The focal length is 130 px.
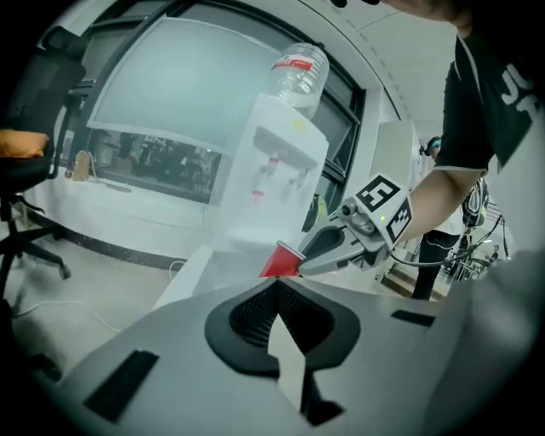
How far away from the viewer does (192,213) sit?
2.280ft

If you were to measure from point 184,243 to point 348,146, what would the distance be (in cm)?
186.6

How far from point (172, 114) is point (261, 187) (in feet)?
3.128

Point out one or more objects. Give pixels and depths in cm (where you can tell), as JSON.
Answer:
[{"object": "cup", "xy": [279, 261], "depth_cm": 20.1}, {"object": "clear water bottle", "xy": [299, 77]}]

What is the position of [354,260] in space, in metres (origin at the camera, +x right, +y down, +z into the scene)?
(0.123, 0.069, 0.172)

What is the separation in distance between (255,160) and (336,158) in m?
1.502

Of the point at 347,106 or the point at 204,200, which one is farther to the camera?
the point at 347,106

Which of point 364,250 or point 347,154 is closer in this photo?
point 364,250

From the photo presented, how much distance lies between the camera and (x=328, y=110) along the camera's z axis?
1.186 meters

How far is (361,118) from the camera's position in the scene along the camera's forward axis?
120.2cm

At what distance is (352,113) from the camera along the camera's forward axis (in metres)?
1.161

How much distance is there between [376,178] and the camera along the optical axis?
16.4 centimetres

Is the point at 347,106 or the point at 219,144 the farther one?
the point at 347,106

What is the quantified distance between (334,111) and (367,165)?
2.537 feet

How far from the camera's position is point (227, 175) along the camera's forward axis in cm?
30.1

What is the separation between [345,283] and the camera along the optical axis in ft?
3.278

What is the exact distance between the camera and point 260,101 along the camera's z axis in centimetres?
26.2

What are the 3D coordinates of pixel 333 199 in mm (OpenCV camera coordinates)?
(716, -187, 1456)
